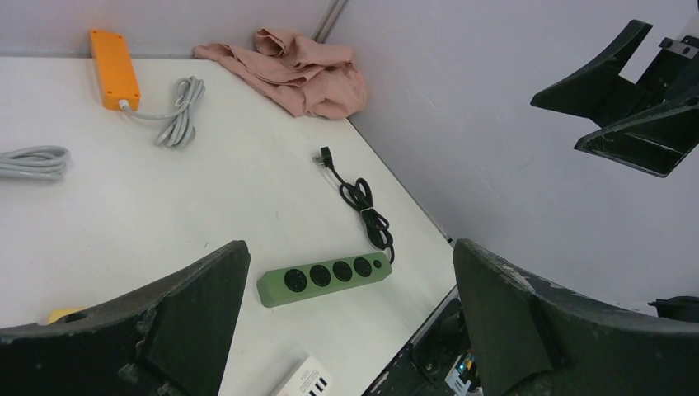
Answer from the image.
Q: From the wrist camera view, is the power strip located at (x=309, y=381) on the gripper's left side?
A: yes
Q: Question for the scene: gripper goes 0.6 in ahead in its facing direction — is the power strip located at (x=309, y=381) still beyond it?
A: yes
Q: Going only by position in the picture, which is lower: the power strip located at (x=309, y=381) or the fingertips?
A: the power strip located at (x=309, y=381)
